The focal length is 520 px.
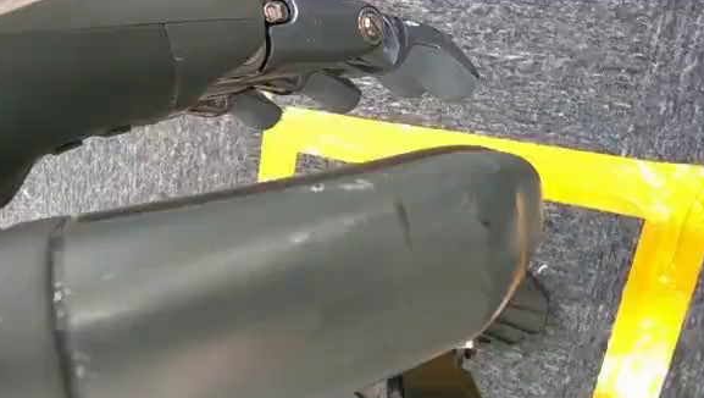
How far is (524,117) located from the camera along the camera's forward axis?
1.947ft

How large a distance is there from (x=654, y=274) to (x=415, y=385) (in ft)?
1.145

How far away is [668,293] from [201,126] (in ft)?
2.155

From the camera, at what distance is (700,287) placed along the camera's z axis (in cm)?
53.2

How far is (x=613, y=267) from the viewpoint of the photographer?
0.566 m

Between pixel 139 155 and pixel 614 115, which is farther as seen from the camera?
pixel 139 155

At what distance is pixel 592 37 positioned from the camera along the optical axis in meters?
0.557

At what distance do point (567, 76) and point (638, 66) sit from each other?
0.222 ft

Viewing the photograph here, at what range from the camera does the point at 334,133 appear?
0.702m

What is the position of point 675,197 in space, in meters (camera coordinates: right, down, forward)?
(0.330, -0.002, 0.536)

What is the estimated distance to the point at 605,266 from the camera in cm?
57.0

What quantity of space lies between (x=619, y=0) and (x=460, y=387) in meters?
0.435

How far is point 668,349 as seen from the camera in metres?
0.550

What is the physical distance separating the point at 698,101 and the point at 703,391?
0.977ft

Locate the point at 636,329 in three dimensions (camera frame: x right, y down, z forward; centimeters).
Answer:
(30.6, 14.0, 56.1)

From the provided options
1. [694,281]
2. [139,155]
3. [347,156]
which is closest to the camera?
[694,281]

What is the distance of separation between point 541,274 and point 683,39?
0.915 feet

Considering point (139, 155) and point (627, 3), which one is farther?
point (139, 155)

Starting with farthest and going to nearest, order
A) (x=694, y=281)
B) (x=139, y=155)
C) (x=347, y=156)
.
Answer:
(x=139, y=155) > (x=347, y=156) > (x=694, y=281)

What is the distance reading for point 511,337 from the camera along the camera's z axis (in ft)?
2.006

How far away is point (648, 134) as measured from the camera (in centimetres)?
54.3

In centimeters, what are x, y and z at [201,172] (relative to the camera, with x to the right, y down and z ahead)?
(-23.5, -4.1, 81.4)

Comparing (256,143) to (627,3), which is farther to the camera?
(256,143)
